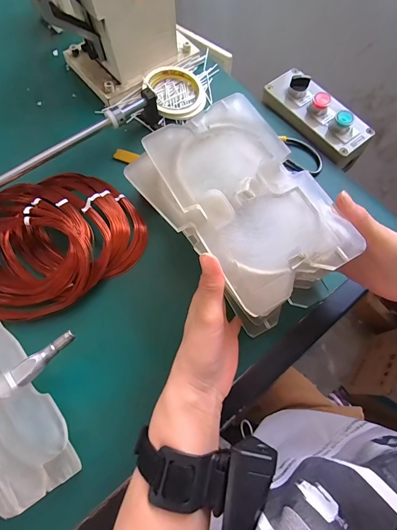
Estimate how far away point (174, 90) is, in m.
0.464
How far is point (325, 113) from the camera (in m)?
0.444
